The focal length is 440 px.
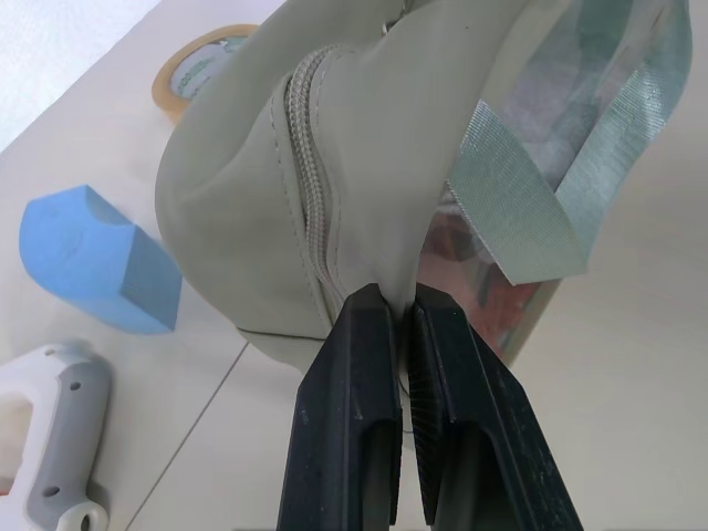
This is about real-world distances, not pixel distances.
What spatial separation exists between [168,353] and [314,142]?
0.21m

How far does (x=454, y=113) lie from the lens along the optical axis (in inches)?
3.22

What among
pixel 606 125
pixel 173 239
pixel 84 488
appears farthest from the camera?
pixel 84 488

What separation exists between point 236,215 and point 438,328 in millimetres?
62

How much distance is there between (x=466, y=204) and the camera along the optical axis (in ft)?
0.35

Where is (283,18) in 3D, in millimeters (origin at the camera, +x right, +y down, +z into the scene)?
(-18, -66, 113)

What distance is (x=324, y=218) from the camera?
0.330 ft

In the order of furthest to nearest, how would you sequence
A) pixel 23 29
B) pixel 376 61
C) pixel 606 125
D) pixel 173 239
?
pixel 23 29 > pixel 606 125 > pixel 173 239 > pixel 376 61

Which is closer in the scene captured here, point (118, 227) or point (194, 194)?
point (194, 194)

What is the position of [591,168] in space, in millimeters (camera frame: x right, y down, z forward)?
(84, -36, 154)

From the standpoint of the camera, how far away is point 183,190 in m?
0.11

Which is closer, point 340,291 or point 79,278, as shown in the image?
point 340,291

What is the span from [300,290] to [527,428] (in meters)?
0.07

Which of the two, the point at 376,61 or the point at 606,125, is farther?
the point at 606,125

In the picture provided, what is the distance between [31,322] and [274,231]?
28.0 cm

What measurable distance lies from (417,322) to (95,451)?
9.41 inches

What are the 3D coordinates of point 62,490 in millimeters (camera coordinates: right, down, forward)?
(-146, 110, 216)

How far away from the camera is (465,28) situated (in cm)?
8.7

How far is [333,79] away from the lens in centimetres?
9.5

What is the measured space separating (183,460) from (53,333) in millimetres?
141

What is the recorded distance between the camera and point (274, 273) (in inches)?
4.78

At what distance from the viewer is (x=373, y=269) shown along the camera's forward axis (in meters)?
0.09

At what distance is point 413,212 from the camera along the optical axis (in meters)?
0.08
